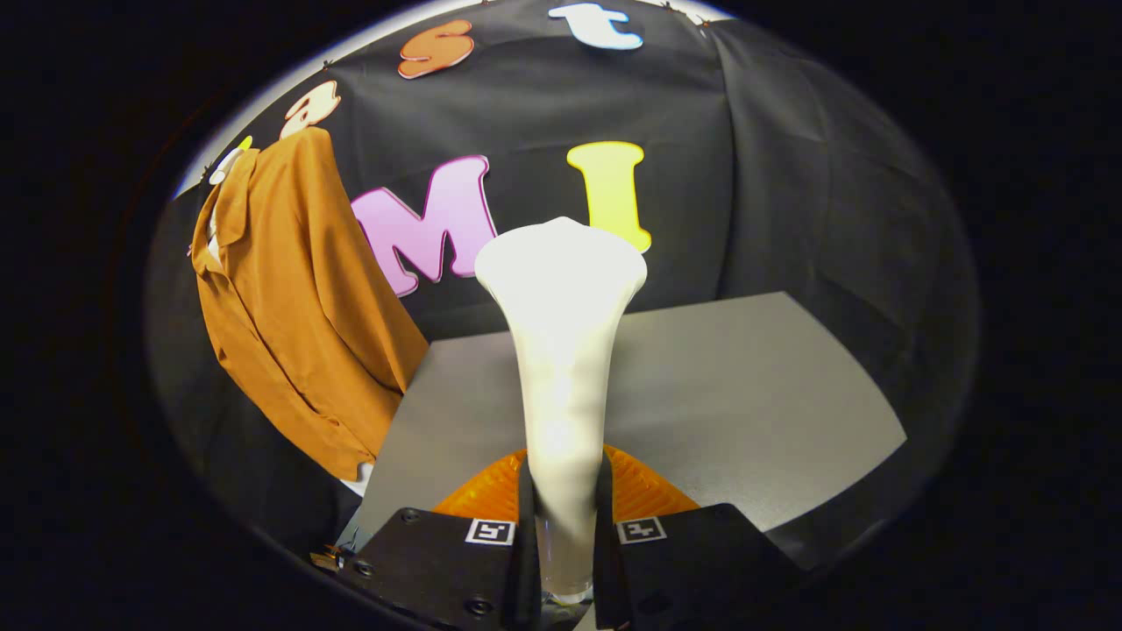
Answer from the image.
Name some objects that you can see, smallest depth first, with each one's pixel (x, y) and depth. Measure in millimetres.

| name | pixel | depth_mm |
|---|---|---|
| yellow letter I | [607, 168] | 511 |
| purple letter M | [456, 209] | 550 |

